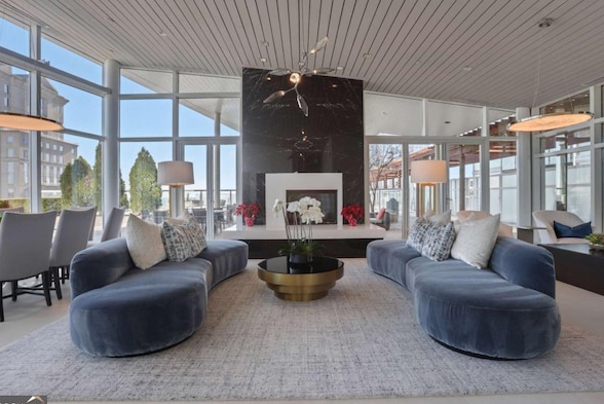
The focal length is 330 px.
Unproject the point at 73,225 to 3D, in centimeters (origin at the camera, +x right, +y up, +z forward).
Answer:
(-260, -27, 380)

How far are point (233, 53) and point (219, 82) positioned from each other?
1390 millimetres

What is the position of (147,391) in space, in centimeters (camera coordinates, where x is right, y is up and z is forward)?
(-88, -107, 190)

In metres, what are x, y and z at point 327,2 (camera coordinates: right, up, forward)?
(0.30, 2.38, 3.87)

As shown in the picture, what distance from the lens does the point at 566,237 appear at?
4.90 m

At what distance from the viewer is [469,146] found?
7.27 metres

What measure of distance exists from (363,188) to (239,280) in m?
3.34

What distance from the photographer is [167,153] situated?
22.9 ft

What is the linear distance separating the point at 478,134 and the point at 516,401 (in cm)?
674

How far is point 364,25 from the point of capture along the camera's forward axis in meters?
4.34

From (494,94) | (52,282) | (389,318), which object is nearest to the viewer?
(389,318)

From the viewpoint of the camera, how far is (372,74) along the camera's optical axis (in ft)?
20.3

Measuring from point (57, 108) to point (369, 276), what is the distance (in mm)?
5992

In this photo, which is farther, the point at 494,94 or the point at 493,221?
the point at 494,94

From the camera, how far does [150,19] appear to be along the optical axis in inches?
183

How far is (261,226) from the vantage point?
6.25 m

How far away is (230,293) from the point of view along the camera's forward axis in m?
3.72

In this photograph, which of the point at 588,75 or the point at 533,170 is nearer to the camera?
the point at 588,75

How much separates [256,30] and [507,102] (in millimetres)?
5501

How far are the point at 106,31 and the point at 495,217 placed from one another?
6.12 metres

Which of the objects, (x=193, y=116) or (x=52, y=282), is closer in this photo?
(x=52, y=282)

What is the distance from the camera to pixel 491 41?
441cm

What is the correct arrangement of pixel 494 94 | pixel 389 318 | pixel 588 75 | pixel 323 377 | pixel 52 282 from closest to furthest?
pixel 323 377
pixel 389 318
pixel 52 282
pixel 588 75
pixel 494 94
